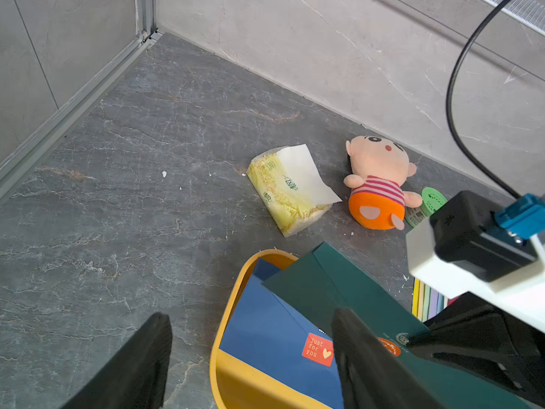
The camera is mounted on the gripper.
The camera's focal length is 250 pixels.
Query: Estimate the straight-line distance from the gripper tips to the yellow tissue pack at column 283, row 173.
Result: Roughly 12.4 inches.
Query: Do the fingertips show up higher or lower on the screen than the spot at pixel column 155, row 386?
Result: Higher.
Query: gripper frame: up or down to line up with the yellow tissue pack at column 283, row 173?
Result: Down.
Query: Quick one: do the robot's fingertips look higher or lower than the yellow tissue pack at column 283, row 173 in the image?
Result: Lower.
